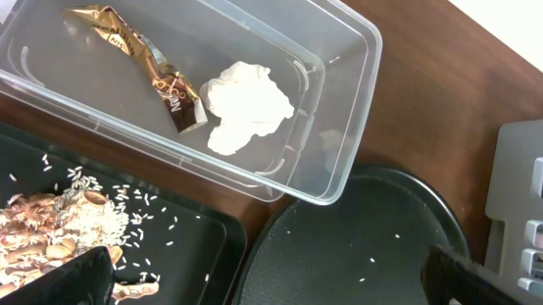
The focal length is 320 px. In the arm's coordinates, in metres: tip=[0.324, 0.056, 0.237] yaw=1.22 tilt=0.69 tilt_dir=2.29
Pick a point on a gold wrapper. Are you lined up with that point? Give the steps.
Gold wrapper: at (100, 17)
Spot straight below the gripper: (178, 212)
Error right in the picture: about -0.079 m
Error up in the picture: about 0.172 m
Picture right, in the arm's axes = (cos(yaw), sin(yaw)) = (cos(1.22), sin(1.22)) = (0.344, 0.939)
Picture up, in the arm's axes = (-sin(yaw), cos(yaw)) = (-0.939, 0.344)
Move = error right * picture right + error up * picture up = -0.079 * (0.344, 0.939) + 0.172 * (-0.939, 0.344) = (-0.189, -0.015) m
Target = tip + move = (0.324, 0.056) + (-0.189, -0.015) = (0.135, 0.041) m
Length of the move = sqrt((-0.189)^2 + (-0.015)^2) = 0.190 m
Lined up (within 0.02 m)? 0.190 >= 0.02, so no
